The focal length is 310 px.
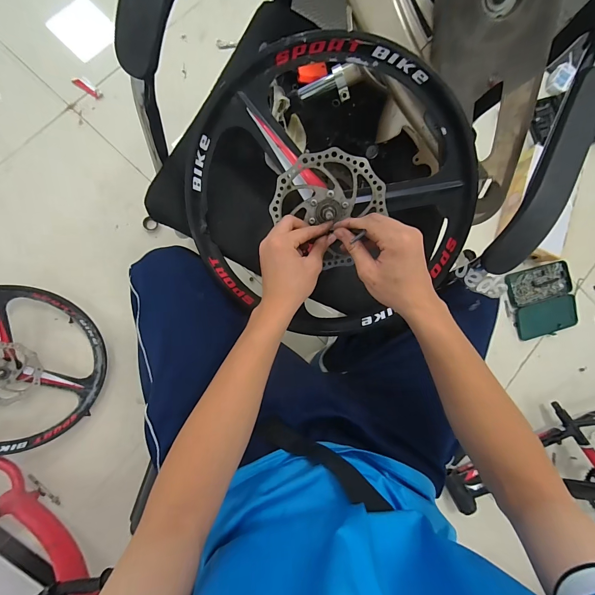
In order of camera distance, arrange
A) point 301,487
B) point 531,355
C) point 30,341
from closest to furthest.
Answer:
1. point 301,487
2. point 30,341
3. point 531,355

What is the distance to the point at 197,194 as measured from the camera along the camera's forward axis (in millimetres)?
466

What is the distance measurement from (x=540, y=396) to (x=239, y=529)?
1.324 meters

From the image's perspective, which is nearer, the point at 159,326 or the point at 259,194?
the point at 159,326

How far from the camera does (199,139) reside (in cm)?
42.8

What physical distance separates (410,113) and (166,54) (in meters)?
0.852

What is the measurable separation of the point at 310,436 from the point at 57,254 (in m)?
0.853

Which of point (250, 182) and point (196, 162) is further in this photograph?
point (250, 182)

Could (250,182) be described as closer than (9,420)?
Yes

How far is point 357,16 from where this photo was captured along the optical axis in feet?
1.369

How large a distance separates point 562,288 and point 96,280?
1544 millimetres

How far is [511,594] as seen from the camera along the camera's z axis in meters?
0.225

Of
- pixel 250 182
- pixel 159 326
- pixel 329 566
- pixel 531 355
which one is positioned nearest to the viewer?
pixel 329 566

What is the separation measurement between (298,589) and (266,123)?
504 mm

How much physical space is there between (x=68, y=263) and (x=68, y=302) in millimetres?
118

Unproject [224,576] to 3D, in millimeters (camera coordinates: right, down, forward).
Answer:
(-59, 226, 253)

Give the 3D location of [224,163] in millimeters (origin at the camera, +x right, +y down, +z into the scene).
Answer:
(-109, -200, 469)

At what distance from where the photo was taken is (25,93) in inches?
35.06

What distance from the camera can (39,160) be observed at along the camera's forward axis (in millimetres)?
903

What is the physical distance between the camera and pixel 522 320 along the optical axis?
109.8 cm

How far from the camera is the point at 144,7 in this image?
311mm

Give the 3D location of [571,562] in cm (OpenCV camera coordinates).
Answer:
(21.8, 21.0, 24.6)

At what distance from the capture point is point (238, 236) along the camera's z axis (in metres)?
0.512
